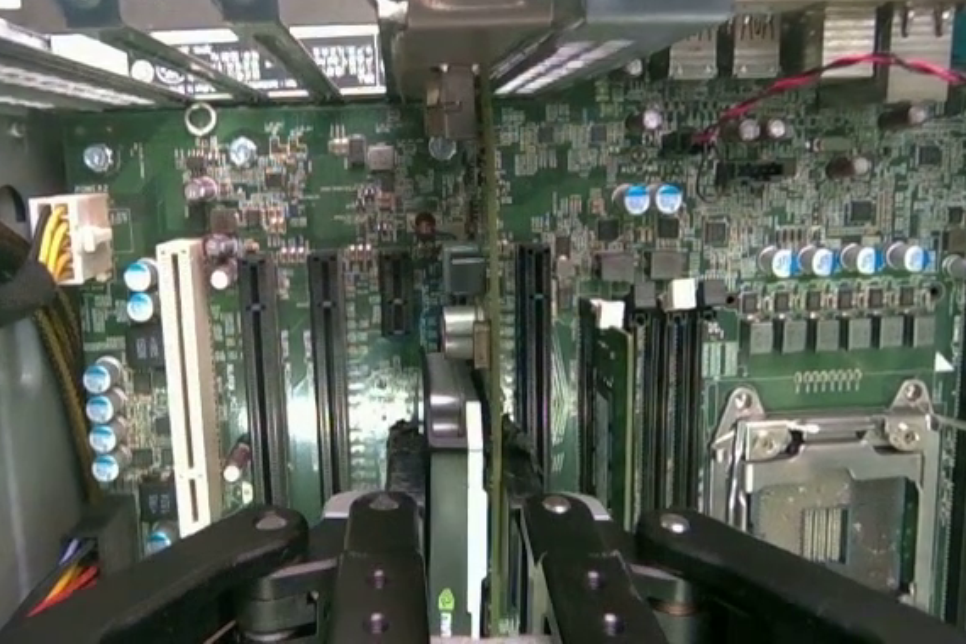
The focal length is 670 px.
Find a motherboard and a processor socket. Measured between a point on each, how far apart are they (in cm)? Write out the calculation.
Motherboard: pixel (732, 314), depth ≈ 20.6 cm
Processor socket: pixel (838, 487), depth ≈ 21.2 cm
Offset across the image ≈ 6.7 cm
Depth offset = 21.2 - 20.6 = 0.6 cm
Straight-line distance = √(offset across the image² + depth offset²) = √(6.7² + 0.6²) = 6.7 cm
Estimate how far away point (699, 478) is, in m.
0.21
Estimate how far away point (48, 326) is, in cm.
18.7
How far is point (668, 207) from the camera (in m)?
0.19
